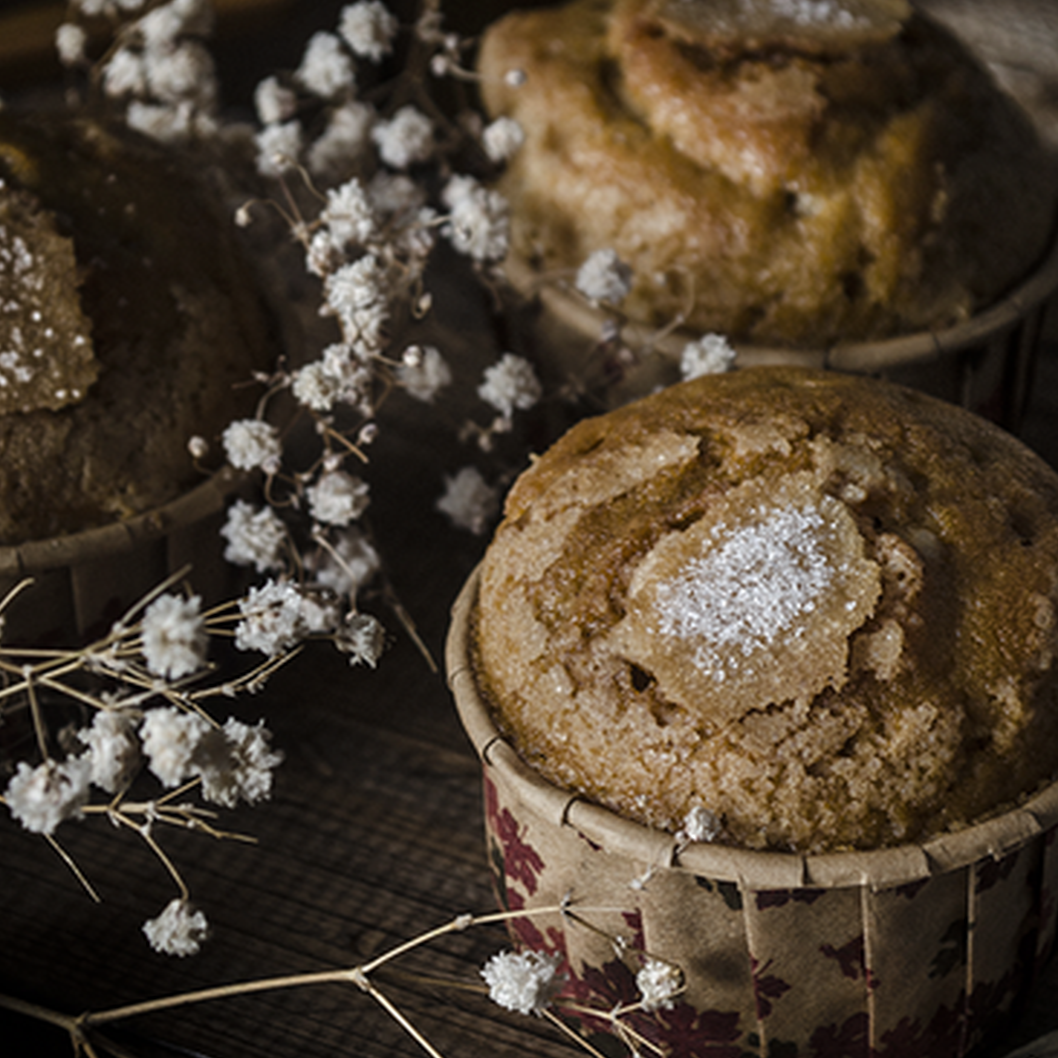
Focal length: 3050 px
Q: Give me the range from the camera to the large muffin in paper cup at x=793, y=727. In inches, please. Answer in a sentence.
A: The large muffin in paper cup at x=793, y=727 sits 12.1 inches from the camera.
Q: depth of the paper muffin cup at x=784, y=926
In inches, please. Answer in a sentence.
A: The depth at the paper muffin cup at x=784, y=926 is 12.1 inches.
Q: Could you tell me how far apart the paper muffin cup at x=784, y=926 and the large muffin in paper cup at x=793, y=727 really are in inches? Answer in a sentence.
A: distance from the paper muffin cup at x=784, y=926 to the large muffin in paper cup at x=793, y=727 is roughly 0.8 inches
